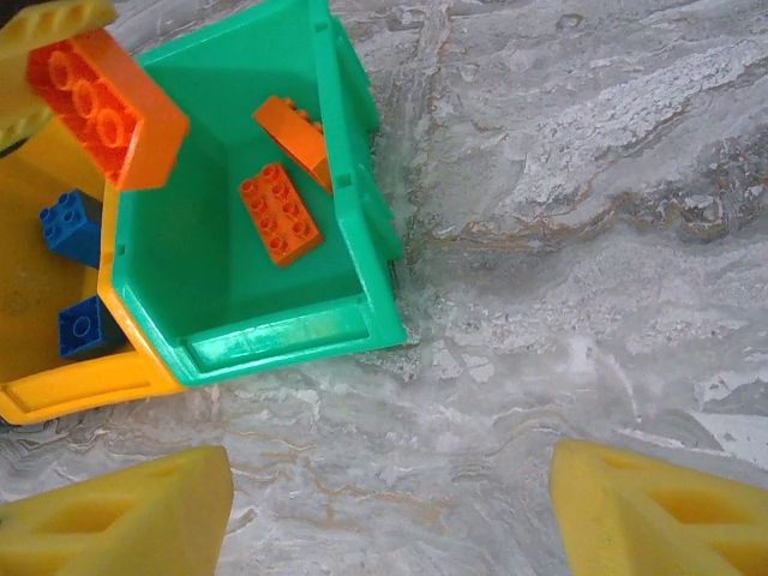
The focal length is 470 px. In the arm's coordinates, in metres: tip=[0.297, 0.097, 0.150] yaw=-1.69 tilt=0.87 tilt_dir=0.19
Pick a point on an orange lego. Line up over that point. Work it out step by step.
Orange lego: at (286, 227)
Going straight down, the gripper lands at: (491, 467)
Error right in the picture ≈ -0.103 m
Error up in the picture ≈ 0.134 m
Picture right, in the arm's axes = (cos(yaw), sin(yaw)) = (cos(-1.69), sin(-1.69)) = (-0.119, -0.993)
Picture up, in the arm's axes = (-sin(yaw), cos(yaw)) = (0.993, -0.119)
Move = error right × picture right + error up × picture up = -0.103 × (-0.119, -0.993) + 0.134 × (0.993, -0.119) = (0.145, 0.086) m
Goal = tip + move = (0.297, 0.097) + (0.145, 0.086) = (0.442, 0.183) m
Distance to move = √(0.145² + 0.086²) = 0.169 m
Already lined up (within 0.02 m)? 0.169 ≥ 0.02, so no
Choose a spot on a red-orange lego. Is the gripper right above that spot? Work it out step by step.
Red-orange lego: at (132, 129)
Going straight down, the gripper lands at: (491, 467)
Error right in the picture ≈ -0.089 m
Error up in the picture ≈ 0.108 m
Picture right, in the arm's axes = (cos(yaw), sin(yaw)) = (cos(-1.69), sin(-1.69)) = (-0.119, -0.993)
Picture up, in the arm's axes = (-sin(yaw), cos(yaw)) = (0.993, -0.119)
Move = error right × picture right + error up × picture up = -0.089 × (-0.119, -0.993) + 0.108 × (0.993, -0.119) = (0.118, 0.076) m
Goal = tip + move = (0.297, 0.097) + (0.118, 0.076) = (0.415, 0.173) m
Distance to move = √(0.118² + 0.076²) = 0.140 m
Lined up (within 0.02 m)? 0.140 ≥ 0.02, so no
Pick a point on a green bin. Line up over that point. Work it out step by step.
Green bin: at (222, 312)
Going straight down, the gripper lands at: (491, 467)
Error right in the picture ≈ -0.142 m
Error up in the picture ≈ 0.087 m
Picture right, in the arm's axes = (cos(yaw), sin(yaw)) = (cos(-1.69), sin(-1.69)) = (-0.119, -0.993)
Picture up, in the arm's axes = (-sin(yaw), cos(yaw)) = (0.993, -0.119)
Move = error right × picture right + error up × picture up = -0.142 × (-0.119, -0.993) + 0.087 × (0.993, -0.119) = (0.103, 0.131) m
Goal = tip + move = (0.297, 0.097) + (0.103, 0.131) = (0.400, 0.228) m
Distance to move = √(0.103² + 0.131²) = 0.167 m
Already lined up (within 0.02 m)? 0.167 ≥ 0.02, so no
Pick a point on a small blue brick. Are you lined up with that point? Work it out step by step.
Small blue brick: at (70, 221)
Going straight down, the gripper lands at: (491, 467)
Error right in the picture ≈ -0.235 m
Error up in the picture ≈ 0.146 m
Picture right, in the arm's axes = (cos(yaw), sin(yaw)) = (cos(-1.69), sin(-1.69)) = (-0.119, -0.993)
Picture up, in the arm's axes = (-sin(yaw), cos(yaw)) = (0.993, -0.119)
Move = error right × picture right + error up × picture up = -0.235 × (-0.119, -0.993) + 0.146 × (0.993, -0.119) = (0.173, 0.216) m
Goal = tip + move = (0.297, 0.097) + (0.173, 0.216) = (0.470, 0.313) m
Distance to move = √(0.173² + 0.216²) = 0.277 m
Lined up (within 0.02 m)? 0.277 ≥ 0.02, so no
